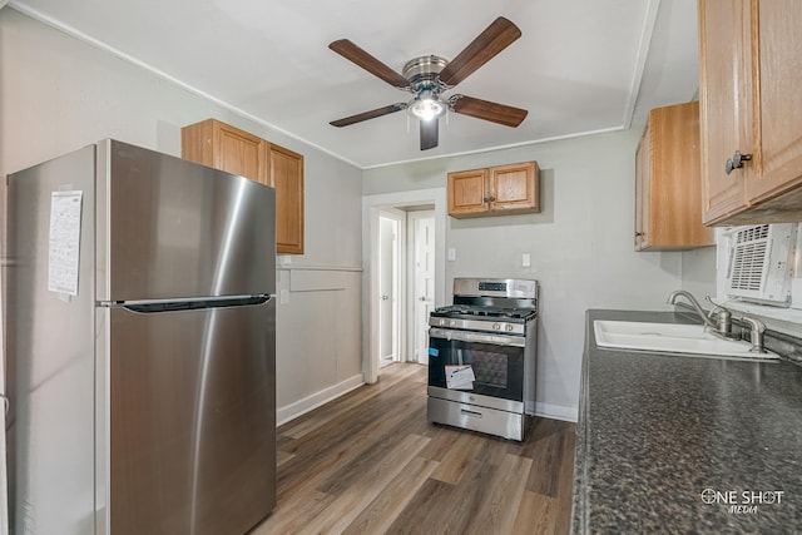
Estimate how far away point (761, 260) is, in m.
1.376
